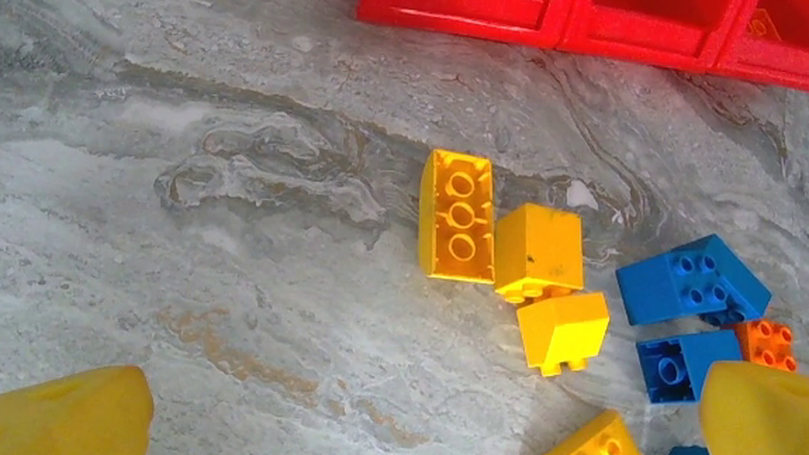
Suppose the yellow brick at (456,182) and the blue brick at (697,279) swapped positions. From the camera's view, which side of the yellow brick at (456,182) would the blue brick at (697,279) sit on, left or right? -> left
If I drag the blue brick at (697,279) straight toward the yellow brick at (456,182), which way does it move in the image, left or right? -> left
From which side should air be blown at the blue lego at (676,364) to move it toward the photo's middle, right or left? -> right
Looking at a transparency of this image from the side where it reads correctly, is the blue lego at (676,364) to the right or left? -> right
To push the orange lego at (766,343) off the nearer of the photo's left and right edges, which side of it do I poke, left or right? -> left
